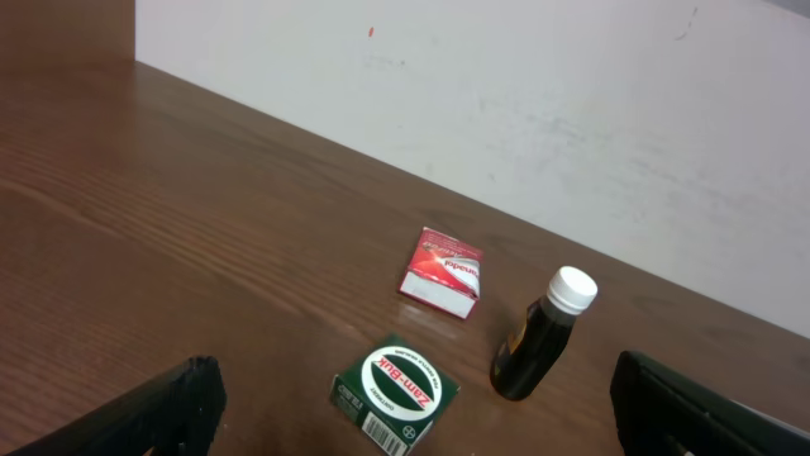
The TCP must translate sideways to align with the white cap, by 111 mm right.
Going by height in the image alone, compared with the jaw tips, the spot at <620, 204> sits higher.
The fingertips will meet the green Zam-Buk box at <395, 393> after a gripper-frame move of 8 mm left, 134 mm down and 115 mm forward.
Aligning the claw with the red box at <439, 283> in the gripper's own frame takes 27 mm right and 132 mm down.
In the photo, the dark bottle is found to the right of the gripper.
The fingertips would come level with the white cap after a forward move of 161 mm.
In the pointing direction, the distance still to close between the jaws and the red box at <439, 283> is 237 mm.
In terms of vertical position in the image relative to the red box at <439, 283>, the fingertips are further down.
